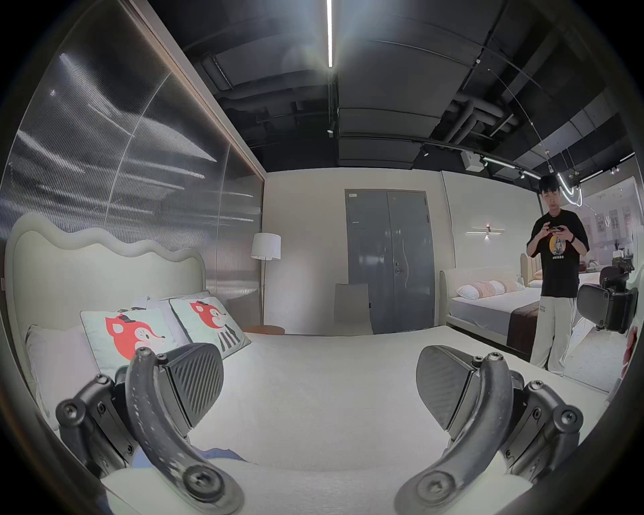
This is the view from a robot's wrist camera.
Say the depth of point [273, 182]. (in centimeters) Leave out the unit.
309.0

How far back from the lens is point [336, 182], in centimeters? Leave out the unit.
301.1

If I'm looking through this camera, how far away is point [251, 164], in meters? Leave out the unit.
2.548

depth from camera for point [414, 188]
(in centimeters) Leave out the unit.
292.4

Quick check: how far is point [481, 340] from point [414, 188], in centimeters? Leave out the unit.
257.3

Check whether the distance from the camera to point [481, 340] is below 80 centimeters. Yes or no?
no

